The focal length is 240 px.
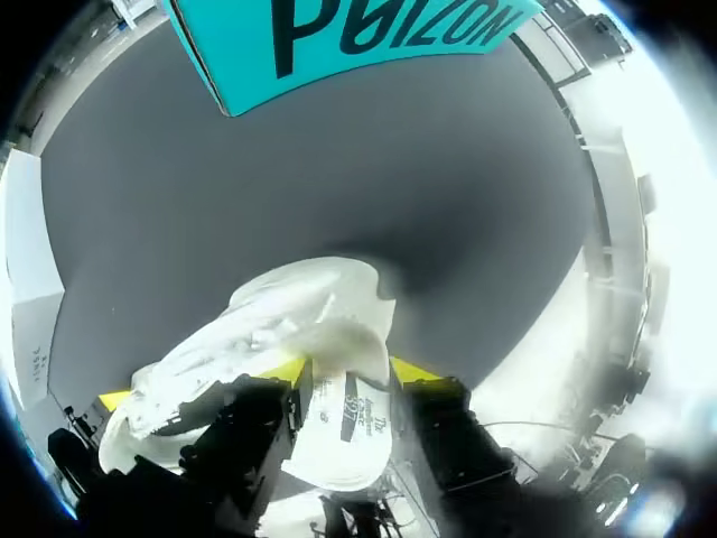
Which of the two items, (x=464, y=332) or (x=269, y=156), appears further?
(x=464, y=332)

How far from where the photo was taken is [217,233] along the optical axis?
17.0cm

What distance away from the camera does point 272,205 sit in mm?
177

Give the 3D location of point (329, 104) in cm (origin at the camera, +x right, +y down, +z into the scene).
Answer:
(-1.9, -15.3, 17.6)

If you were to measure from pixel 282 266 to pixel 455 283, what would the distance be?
0.16 metres

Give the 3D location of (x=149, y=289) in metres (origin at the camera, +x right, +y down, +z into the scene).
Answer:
(-0.185, 0.016, 0.159)

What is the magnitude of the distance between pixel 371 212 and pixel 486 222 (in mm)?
132

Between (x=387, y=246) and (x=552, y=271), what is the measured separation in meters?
0.28

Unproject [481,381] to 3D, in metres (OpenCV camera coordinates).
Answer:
(0.168, 0.141, 0.248)

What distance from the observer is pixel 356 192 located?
19.0 cm

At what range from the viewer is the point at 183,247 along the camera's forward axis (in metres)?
0.16

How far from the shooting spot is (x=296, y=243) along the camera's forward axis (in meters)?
0.18

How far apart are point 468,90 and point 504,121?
6.5cm

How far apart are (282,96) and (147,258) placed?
7.58 inches

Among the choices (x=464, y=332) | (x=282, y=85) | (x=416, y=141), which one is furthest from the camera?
(x=464, y=332)

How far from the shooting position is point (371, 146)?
0.19 meters

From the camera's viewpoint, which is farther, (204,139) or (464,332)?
(464,332)

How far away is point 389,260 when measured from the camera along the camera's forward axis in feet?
0.66

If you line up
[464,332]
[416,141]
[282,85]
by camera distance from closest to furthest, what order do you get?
[282,85], [416,141], [464,332]

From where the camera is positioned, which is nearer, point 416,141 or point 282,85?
point 282,85

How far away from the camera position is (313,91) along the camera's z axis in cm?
17.1

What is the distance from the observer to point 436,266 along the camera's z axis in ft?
0.70

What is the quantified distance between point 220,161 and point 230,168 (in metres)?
0.01
